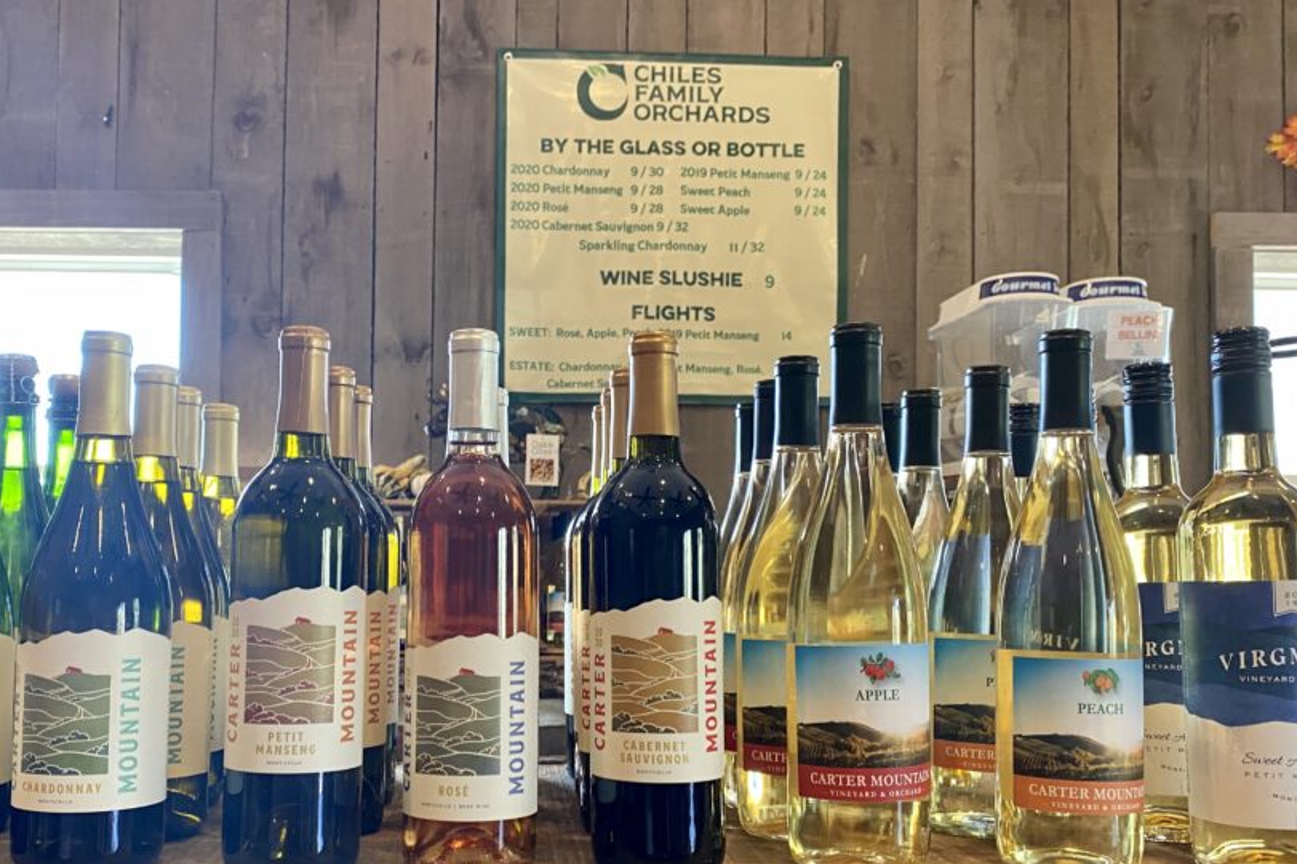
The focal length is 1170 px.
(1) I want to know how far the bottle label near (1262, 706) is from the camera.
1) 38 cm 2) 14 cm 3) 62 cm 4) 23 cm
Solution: 3)
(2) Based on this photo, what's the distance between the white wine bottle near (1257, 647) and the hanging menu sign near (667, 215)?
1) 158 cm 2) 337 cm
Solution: 1)
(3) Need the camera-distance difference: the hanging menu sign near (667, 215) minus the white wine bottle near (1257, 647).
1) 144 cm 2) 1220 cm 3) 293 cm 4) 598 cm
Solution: 1)
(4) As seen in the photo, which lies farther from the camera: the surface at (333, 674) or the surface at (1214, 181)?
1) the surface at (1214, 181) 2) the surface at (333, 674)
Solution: 1)
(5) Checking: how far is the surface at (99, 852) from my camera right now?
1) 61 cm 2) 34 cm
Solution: 1)
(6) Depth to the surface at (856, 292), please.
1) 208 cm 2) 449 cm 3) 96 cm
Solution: 1)
